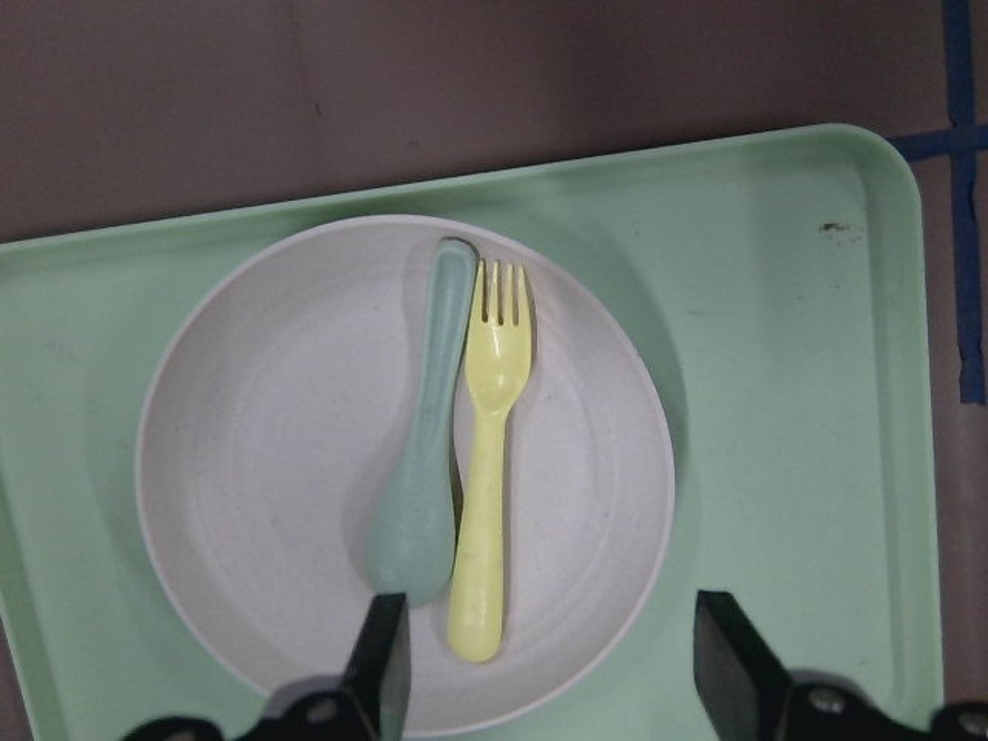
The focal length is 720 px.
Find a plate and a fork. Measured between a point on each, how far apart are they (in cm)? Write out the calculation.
Plate: pixel (275, 416), depth: about 27.9 cm
Fork: pixel (499, 331), depth: about 26.6 cm
Difference across the image: about 9.3 cm
Depth difference = 27.9 - 26.6 = 1.3 cm
Straight-line distance = sqrt(difference across the image^2 + depth difference^2) = sqrt(9.3^2 + 1.3^2) = 9.4 cm
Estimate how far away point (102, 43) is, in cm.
26.0
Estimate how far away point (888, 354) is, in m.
0.28
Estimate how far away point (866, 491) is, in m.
0.29
